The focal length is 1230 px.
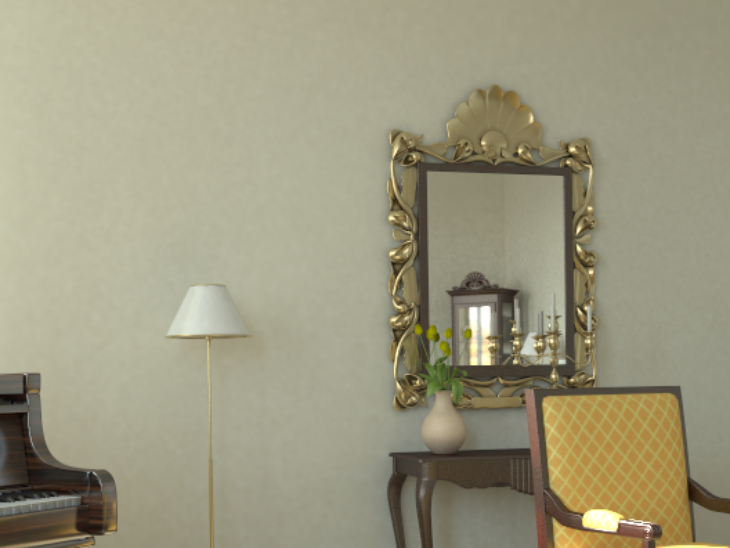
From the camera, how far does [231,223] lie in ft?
19.0

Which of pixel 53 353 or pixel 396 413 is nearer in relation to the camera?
pixel 53 353

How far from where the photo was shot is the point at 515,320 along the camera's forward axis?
6.09 meters

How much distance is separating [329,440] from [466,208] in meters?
1.32

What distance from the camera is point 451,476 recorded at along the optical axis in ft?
17.8

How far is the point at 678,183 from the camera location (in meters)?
6.45

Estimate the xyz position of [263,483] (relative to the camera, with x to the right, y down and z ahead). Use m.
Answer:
(-0.48, 0.99, 5.73)

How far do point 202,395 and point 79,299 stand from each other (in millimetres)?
706

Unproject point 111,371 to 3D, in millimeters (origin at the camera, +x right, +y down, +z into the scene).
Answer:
(-1157, 446, 5587)

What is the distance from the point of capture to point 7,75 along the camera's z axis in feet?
18.3

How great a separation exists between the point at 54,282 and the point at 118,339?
1.24ft

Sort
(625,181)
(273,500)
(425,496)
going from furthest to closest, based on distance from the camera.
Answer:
1. (625,181)
2. (273,500)
3. (425,496)

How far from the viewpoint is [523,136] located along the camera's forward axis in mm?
6217

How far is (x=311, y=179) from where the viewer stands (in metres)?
5.92

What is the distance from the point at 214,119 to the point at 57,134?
72 centimetres

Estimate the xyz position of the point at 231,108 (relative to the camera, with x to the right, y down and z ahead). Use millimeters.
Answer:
(-626, -770, 5846)

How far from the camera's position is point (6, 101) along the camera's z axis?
557cm

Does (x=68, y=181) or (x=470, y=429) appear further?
(x=470, y=429)

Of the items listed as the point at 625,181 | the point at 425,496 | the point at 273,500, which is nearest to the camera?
the point at 425,496

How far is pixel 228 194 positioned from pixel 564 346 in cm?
183

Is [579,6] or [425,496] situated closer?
[425,496]

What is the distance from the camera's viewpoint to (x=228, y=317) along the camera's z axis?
17.4 ft

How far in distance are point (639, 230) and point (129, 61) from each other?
2685 millimetres
